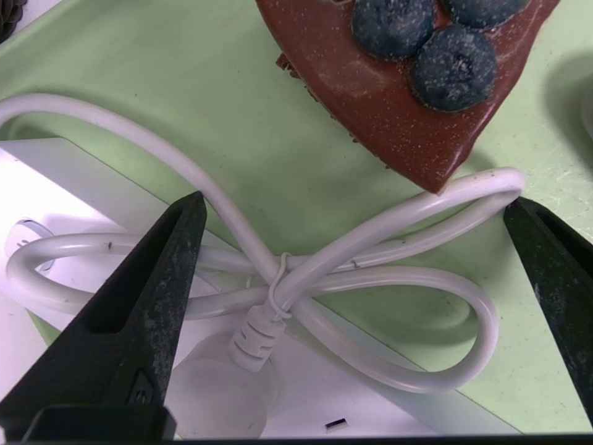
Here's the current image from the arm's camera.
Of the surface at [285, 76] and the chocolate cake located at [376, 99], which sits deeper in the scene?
The surface at [285, 76].
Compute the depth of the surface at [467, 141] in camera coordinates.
7.7 centimeters.
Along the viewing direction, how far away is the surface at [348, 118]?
8.3 centimeters.
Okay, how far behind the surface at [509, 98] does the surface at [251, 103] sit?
2.2 centimeters.
